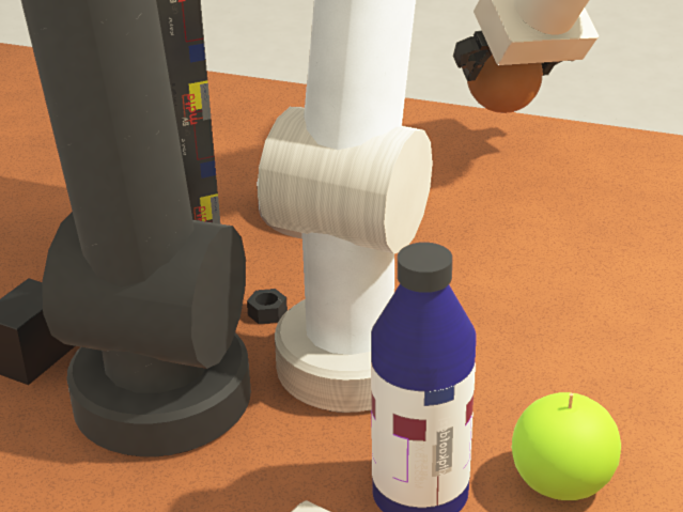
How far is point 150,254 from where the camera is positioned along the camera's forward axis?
708mm

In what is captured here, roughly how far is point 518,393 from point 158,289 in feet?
0.850

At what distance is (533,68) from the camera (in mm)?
1021

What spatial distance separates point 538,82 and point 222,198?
29.0 centimetres

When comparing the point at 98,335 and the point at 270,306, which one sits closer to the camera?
the point at 98,335

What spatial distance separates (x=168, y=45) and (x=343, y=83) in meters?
0.124

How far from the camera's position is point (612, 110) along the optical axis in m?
2.796

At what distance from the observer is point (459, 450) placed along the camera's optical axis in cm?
69.1

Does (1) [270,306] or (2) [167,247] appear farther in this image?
(1) [270,306]

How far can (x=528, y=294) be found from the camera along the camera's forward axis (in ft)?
2.989

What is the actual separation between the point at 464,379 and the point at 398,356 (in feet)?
0.139

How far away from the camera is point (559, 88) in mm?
2905

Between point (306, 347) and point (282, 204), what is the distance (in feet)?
0.370

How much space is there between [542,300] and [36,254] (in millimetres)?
404

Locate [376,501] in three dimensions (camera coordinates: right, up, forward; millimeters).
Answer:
(21, -149, 726)

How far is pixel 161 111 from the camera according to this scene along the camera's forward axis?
2.180 feet

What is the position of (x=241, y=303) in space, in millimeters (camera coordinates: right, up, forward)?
(-66, -31, 790)

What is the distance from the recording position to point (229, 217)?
3.335 ft

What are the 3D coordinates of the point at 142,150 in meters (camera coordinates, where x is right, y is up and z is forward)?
(-0.109, 0.058, 0.665)

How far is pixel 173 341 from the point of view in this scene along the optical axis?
28.44 inches
